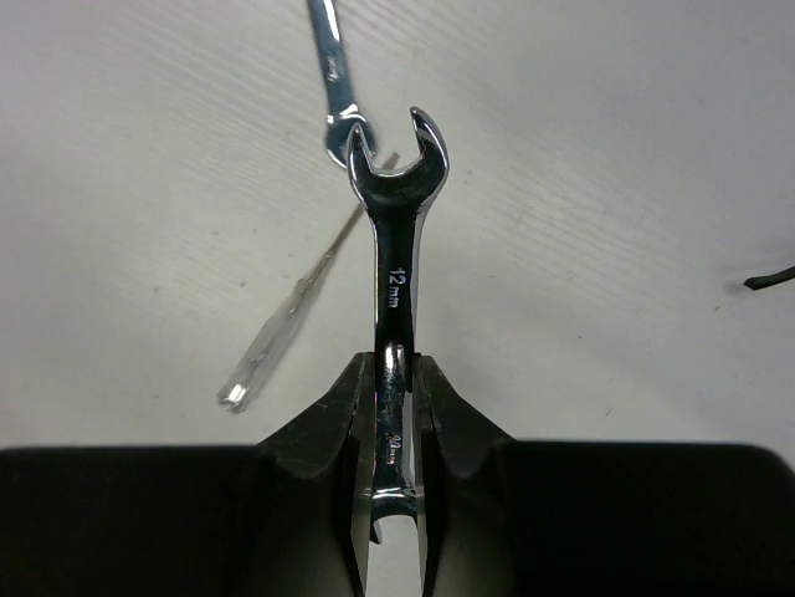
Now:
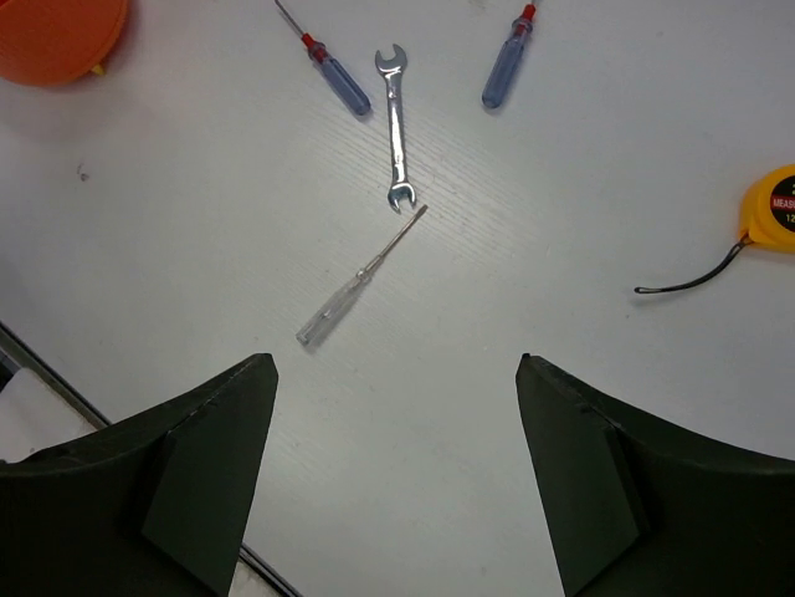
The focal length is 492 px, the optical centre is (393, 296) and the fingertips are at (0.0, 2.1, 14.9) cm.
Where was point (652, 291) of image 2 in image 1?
[768, 282]
